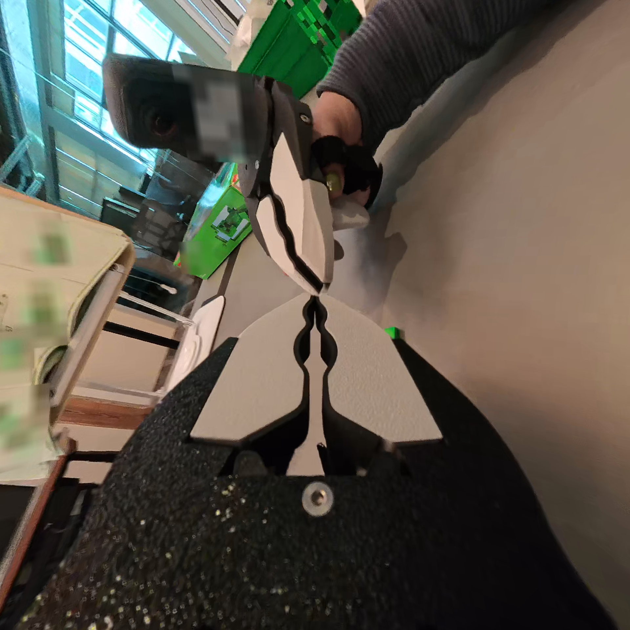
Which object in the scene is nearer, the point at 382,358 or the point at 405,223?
the point at 382,358

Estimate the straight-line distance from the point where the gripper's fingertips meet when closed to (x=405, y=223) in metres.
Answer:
0.12

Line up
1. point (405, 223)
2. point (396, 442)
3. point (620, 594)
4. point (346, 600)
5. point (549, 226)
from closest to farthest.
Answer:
1. point (346, 600)
2. point (396, 442)
3. point (620, 594)
4. point (549, 226)
5. point (405, 223)

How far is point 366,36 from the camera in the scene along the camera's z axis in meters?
0.18

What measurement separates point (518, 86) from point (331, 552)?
277mm

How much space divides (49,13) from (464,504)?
6110 millimetres

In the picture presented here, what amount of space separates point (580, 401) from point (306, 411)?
114 millimetres

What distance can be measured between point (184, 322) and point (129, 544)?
52.4 centimetres

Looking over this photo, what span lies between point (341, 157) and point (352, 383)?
0.15 meters

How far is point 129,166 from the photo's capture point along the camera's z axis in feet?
16.23

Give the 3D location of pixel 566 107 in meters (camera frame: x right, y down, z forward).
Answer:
(0.145, -0.120, 0.153)

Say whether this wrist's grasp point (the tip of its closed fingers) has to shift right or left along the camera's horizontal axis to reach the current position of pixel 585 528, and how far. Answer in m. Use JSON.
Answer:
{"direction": "right", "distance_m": 0.095}

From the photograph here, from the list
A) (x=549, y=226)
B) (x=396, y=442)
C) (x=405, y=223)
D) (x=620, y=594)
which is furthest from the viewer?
(x=405, y=223)

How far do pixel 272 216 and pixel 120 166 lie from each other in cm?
657.2

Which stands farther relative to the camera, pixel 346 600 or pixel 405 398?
pixel 405 398

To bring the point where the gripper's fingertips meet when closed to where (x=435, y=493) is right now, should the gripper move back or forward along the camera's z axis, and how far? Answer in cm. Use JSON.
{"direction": "back", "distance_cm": 9.3}

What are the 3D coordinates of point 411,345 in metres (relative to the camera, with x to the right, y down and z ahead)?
(0.062, 0.020, 0.171)

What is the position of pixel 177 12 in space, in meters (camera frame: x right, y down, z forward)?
(-1.610, -3.533, 3.085)

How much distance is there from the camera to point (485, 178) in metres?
0.17

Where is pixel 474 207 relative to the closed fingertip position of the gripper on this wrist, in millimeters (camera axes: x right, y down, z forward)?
(105, -62, 29)

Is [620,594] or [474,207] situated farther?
[474,207]

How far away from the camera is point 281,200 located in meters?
0.17

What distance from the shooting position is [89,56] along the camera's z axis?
3.80 metres

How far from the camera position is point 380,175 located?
0.23 meters

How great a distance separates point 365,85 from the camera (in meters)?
0.19

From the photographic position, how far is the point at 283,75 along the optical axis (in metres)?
0.54

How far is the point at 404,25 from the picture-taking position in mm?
172
